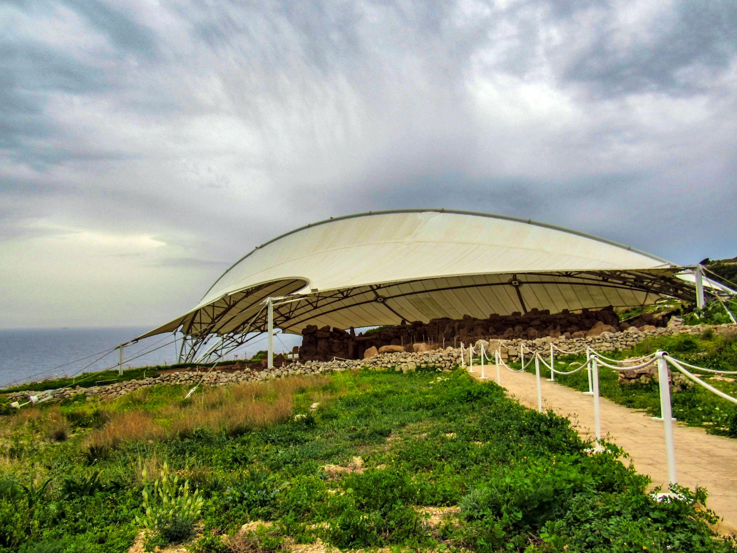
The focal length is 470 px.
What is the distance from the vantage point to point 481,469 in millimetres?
5451

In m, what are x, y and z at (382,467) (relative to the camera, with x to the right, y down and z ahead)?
(0.17, 2.40, 5.96)

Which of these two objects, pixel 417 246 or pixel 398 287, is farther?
pixel 398 287

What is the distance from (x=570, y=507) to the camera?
13.3 ft

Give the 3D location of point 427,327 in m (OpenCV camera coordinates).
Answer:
(2.97, 2.56, 23.98)

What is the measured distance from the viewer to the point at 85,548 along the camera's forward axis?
13.3ft

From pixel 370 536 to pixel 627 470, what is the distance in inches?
104

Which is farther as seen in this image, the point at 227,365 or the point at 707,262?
the point at 707,262

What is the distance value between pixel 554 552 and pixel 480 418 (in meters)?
4.54

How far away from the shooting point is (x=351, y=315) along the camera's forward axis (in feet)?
98.3

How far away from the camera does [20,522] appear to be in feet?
14.3

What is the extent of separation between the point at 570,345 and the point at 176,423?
507 inches

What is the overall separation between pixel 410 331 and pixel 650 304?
47.1 feet

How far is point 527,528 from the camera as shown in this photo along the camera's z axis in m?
3.94

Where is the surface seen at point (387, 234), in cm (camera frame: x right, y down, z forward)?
(93, -212, 2407)

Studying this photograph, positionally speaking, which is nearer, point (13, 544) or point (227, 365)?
point (13, 544)

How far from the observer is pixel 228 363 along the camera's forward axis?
29.2 metres

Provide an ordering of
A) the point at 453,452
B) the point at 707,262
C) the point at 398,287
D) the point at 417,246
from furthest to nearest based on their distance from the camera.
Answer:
1. the point at 707,262
2. the point at 398,287
3. the point at 417,246
4. the point at 453,452

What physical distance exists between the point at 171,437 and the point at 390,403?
4455 mm

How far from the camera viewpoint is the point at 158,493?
5145 mm

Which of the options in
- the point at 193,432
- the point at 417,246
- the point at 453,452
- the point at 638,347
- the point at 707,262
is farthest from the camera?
the point at 707,262

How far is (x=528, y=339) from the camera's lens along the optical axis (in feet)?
61.4

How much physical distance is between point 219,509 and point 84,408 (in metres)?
10.6
